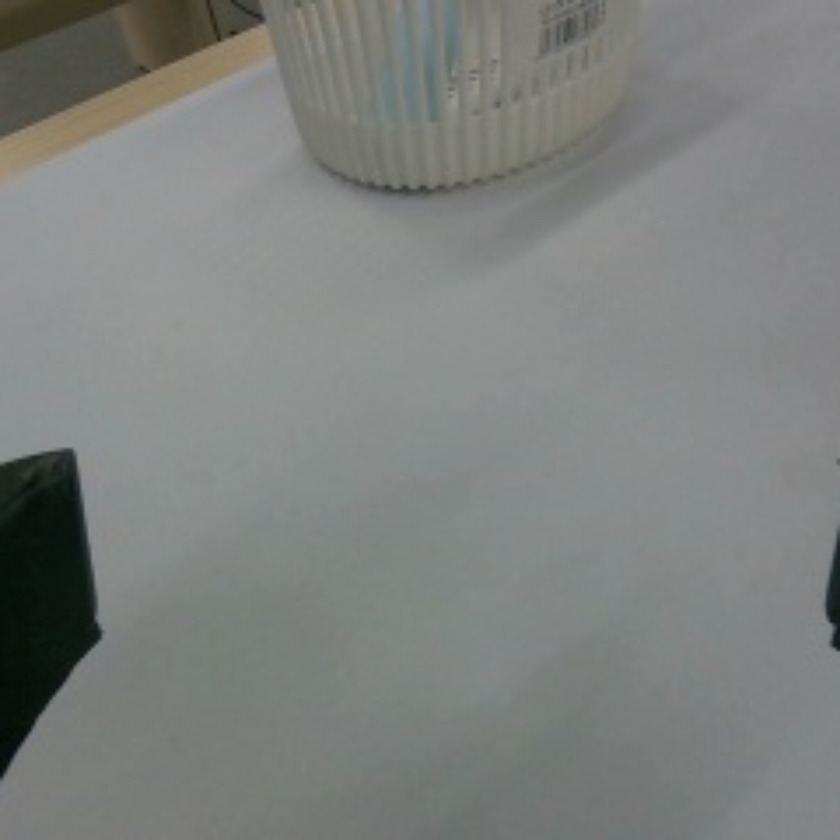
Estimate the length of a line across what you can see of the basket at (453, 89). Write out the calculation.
Physical span ≈ 13.7 cm
Opposite edges: (288, 94), (624, 94)
Span in the image = 624 − 288 = 336 px
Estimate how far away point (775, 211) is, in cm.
27.4
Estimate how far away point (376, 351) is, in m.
0.25
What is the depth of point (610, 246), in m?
0.27
